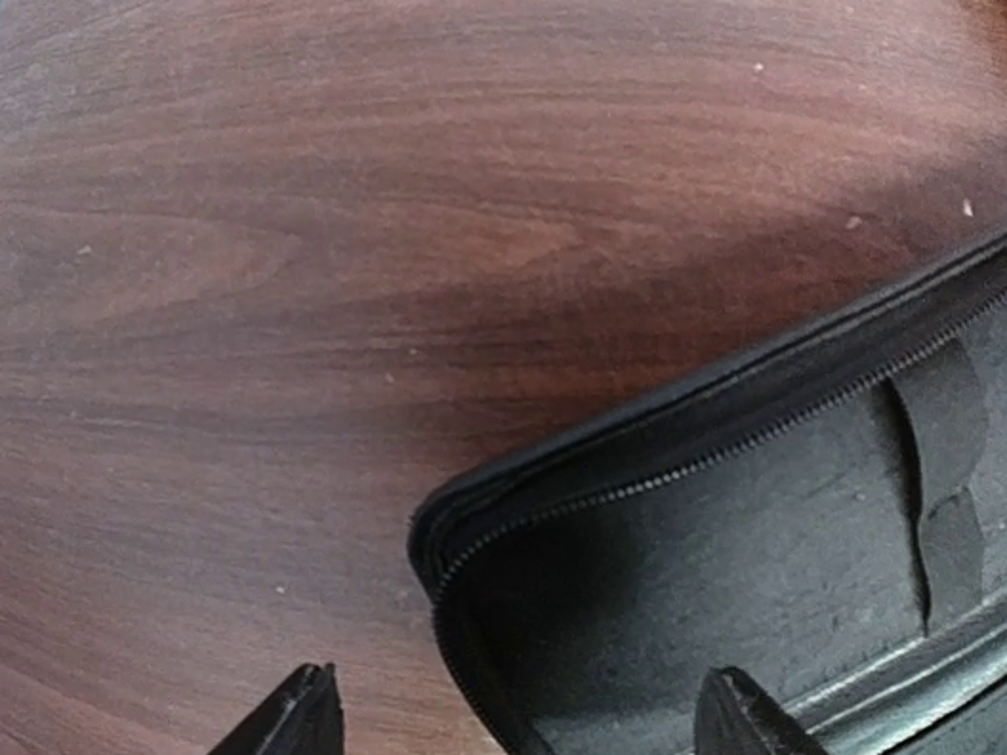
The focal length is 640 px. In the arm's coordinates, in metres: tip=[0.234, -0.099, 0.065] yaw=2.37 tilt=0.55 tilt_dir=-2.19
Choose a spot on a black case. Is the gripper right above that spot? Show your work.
Black case: pixel (849, 515)
Spot straight below the gripper: (531, 653)
Gap right in the image ~ 0.068 m
Gap up in the image ~ 0.027 m
Image right, in the arm's axes = (cos(yaw), sin(yaw)) = (cos(2.37), sin(2.37)) = (-0.717, 0.697)
Image up, in the arm's axes = (-sin(yaw), cos(yaw)) = (-0.697, -0.717)
Move = gap right * image right + gap up * image up = 0.068 * (-0.717, 0.697) + 0.027 * (-0.697, -0.717) = (-0.068, 0.028) m
Goal = tip + move = (0.234, -0.099) + (-0.068, 0.028) = (0.166, -0.071) m
Length of the move = sqrt((-0.068)**2 + 0.028**2) = 0.074 m
Lined up (within 0.02 m)? 0.074 >= 0.02, so no
